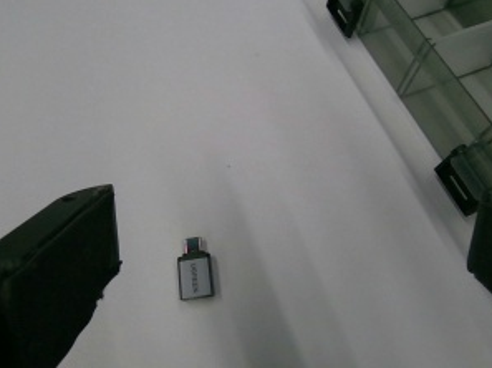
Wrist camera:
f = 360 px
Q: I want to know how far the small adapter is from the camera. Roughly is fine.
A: It's about 0.15 m away.
